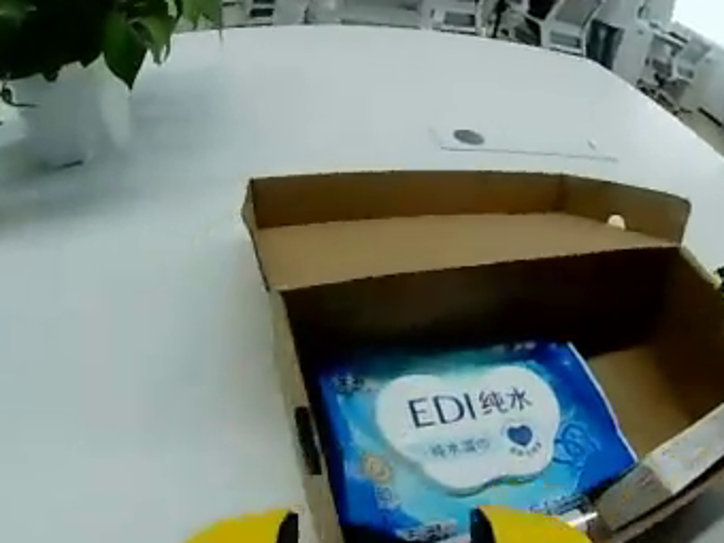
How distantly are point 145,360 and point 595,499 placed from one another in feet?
0.976

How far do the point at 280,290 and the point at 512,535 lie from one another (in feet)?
0.483

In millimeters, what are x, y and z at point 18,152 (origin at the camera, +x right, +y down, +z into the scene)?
(-472, -175, 469)

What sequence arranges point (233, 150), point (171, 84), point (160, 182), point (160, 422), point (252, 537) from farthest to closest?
point (171, 84) → point (233, 150) → point (160, 182) → point (160, 422) → point (252, 537)

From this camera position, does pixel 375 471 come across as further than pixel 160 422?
No

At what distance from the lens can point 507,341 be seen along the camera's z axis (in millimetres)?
274

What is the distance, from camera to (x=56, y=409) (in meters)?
0.236

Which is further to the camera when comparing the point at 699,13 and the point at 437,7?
the point at 699,13

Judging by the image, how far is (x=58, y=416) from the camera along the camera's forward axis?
233 mm

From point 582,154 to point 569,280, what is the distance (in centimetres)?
39.0

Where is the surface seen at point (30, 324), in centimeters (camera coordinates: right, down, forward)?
(-26.0, 3.4, 28.1)

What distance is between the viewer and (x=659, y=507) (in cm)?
17.6

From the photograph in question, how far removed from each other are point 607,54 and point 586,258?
3.819 m

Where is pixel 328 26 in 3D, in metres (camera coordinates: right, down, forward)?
(-0.080, -0.557, 0.914)

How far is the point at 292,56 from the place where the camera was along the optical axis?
0.726m

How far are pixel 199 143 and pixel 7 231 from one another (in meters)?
0.238

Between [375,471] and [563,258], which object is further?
[563,258]

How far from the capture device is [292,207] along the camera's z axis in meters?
0.345

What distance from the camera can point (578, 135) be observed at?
2.017 ft

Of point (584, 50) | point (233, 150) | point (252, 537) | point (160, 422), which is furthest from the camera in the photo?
point (584, 50)

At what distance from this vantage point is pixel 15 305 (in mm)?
292

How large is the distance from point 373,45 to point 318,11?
2.002 m

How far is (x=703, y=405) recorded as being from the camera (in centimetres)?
25.1
